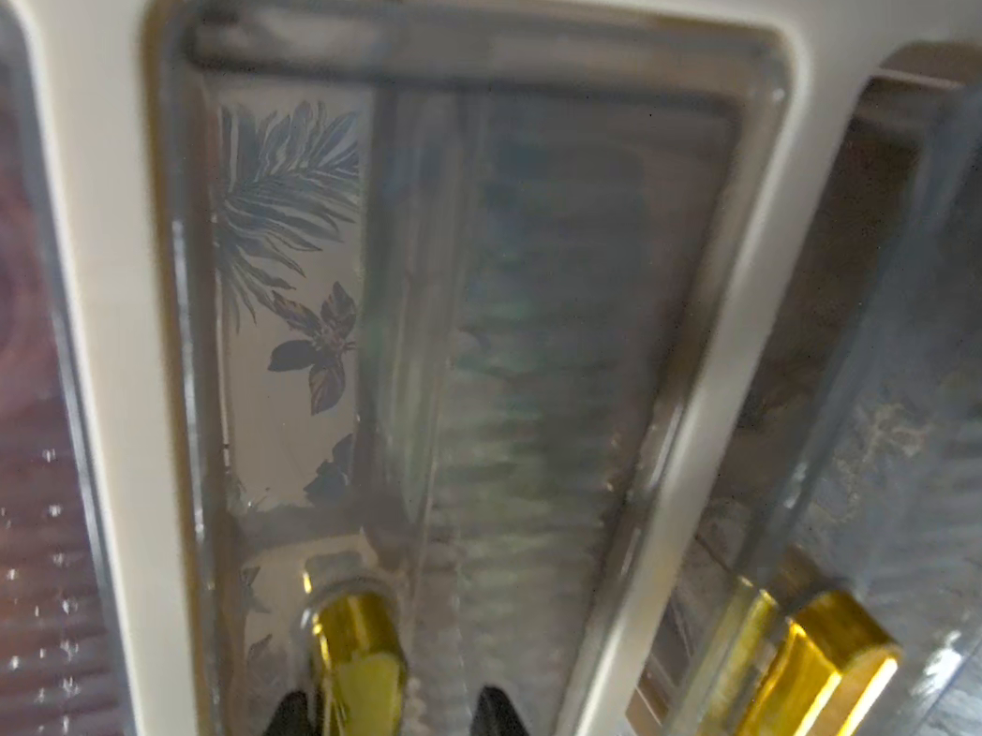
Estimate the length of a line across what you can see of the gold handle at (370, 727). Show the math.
True span ≈ 1.1 cm
Endpoints: (321, 729), (399, 727)
Apparent span = √((399 - 321)² + (729 - 727)²) = 78 px
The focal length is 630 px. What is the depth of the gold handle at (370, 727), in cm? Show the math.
Depth = focal length × true span / apparent span = 630 × 1.1 / 78 = 8.9 cm
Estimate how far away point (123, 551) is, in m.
0.07
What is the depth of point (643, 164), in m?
0.07
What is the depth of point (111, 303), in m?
0.06
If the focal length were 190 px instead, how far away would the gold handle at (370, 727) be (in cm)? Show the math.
Depth = focal length × true span / apparent span = 190 × 1.1 / 78 = 2.7 cm
